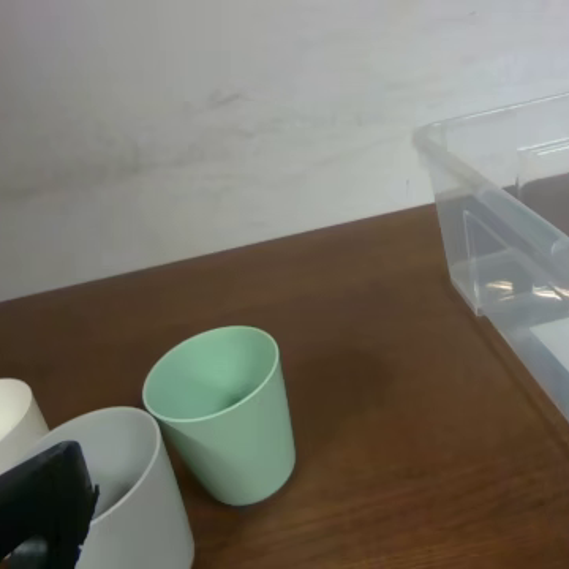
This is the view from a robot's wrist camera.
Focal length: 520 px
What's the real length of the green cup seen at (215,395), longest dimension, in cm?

10.1 centimetres

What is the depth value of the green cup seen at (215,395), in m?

0.326 metres

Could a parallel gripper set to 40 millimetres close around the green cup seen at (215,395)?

no

